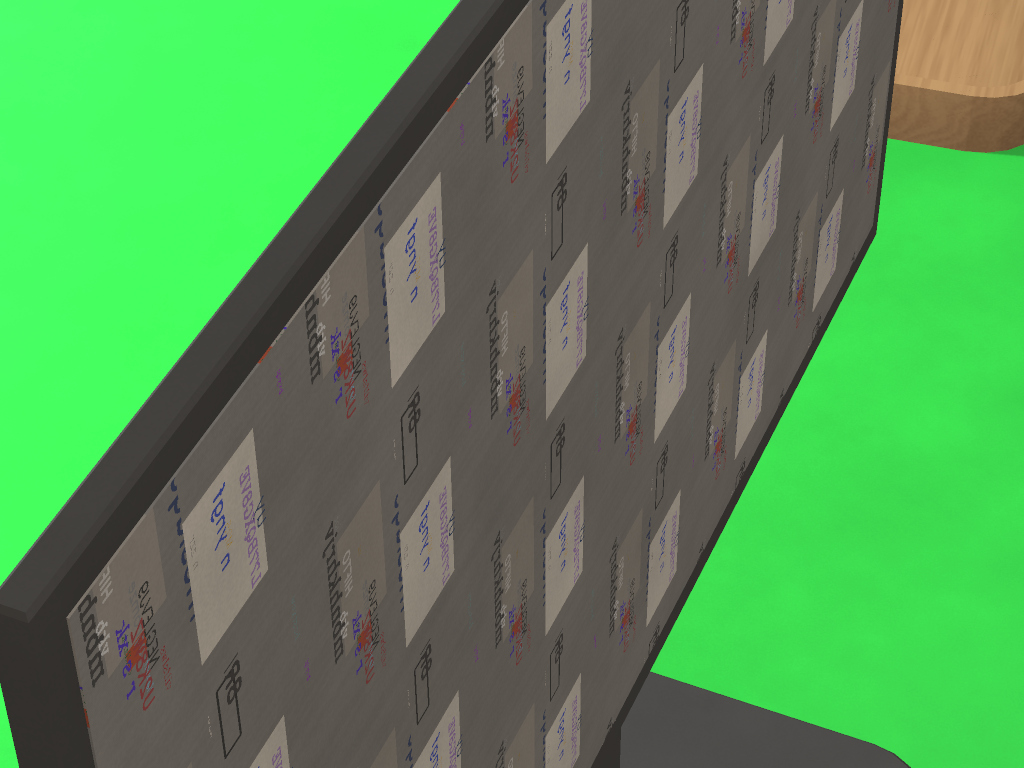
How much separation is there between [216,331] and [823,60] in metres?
0.39

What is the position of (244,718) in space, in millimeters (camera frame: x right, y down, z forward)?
(-50, 63, 474)

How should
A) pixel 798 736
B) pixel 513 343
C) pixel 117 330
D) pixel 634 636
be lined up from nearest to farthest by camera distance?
pixel 513 343
pixel 634 636
pixel 798 736
pixel 117 330

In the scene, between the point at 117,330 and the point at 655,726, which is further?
the point at 117,330

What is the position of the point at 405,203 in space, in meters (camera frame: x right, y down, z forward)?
(-0.020, -0.034, 0.478)

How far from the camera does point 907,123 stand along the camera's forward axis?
1155mm

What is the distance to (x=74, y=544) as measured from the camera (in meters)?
0.39

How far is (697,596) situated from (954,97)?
0.30 m

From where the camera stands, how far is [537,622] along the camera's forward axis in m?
0.65

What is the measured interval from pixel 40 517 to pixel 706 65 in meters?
0.43

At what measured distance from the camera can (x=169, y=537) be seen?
1.376 feet

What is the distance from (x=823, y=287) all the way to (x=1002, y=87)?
30.8 centimetres

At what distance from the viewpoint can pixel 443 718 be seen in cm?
59.2

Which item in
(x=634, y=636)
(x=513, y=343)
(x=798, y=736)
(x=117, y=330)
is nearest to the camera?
(x=513, y=343)

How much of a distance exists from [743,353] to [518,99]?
27.5 centimetres

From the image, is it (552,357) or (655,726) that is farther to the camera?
(655,726)

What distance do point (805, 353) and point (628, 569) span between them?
179 mm

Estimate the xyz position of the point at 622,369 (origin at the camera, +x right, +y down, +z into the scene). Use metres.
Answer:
(0.029, -0.004, 0.656)

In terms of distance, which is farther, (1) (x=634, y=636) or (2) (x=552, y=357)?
(1) (x=634, y=636)

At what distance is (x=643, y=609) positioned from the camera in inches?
29.60

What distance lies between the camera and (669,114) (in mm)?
632

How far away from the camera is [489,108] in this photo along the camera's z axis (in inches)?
19.98

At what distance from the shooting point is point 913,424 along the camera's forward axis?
102.6 cm
